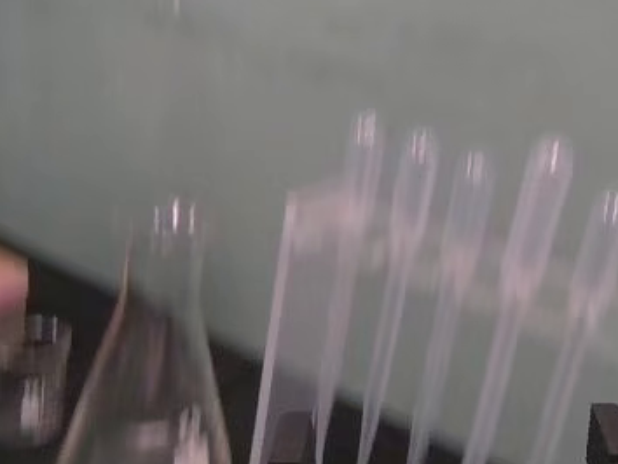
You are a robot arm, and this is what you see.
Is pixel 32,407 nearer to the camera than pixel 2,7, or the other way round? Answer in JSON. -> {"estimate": "pixel 32,407"}
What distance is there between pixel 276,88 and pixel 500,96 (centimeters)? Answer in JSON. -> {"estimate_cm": 25.8}
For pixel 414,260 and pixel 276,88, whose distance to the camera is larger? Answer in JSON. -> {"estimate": "pixel 276,88"}
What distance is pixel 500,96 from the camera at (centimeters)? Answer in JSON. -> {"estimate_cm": 62.0}
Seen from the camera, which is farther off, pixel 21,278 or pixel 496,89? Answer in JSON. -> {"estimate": "pixel 496,89"}
